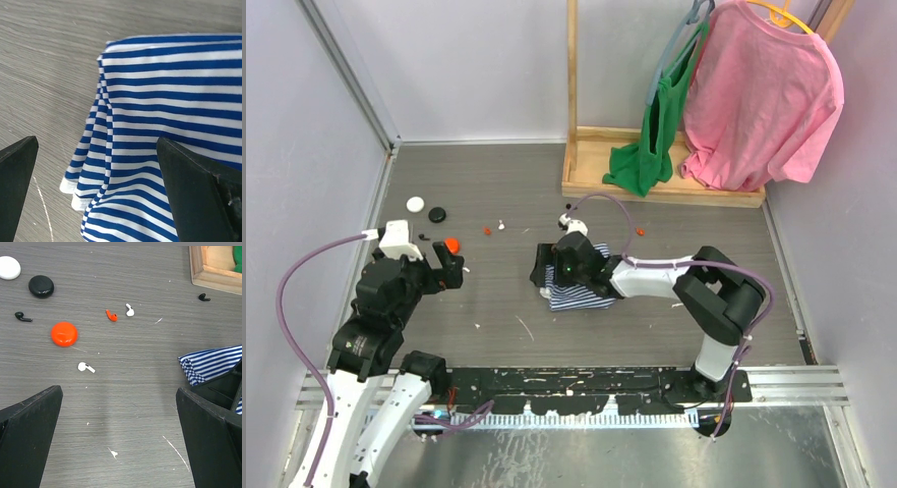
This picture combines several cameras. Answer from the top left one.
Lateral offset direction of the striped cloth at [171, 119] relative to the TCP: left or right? right
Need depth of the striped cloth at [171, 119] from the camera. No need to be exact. 13 cm
